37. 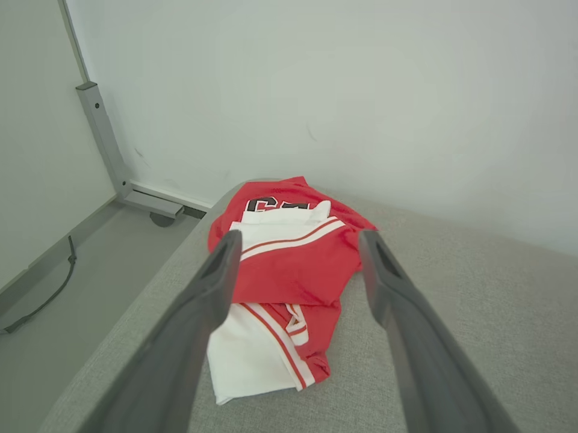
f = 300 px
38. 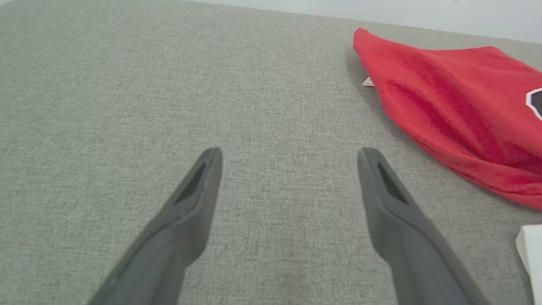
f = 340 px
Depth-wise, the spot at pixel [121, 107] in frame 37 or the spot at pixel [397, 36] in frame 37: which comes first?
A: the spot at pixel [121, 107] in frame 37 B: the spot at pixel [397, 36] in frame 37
B
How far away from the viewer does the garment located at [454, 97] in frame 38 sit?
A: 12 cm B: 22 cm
B
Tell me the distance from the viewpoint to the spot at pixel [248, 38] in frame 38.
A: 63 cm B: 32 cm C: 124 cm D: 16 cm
B
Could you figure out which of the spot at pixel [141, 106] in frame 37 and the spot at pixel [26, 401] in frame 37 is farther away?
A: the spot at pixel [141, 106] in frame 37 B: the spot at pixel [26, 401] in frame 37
A
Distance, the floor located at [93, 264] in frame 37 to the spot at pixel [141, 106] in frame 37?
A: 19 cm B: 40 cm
B
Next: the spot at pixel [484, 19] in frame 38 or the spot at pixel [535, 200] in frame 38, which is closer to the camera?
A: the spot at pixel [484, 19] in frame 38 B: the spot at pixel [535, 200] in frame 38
B
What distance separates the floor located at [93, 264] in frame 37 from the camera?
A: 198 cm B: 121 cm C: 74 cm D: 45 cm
C
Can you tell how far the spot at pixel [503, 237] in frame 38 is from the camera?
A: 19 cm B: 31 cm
A
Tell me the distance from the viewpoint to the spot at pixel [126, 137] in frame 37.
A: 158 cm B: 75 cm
B
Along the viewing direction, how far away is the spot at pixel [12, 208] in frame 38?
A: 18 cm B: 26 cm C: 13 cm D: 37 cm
A
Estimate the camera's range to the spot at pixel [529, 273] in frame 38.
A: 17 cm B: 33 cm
A
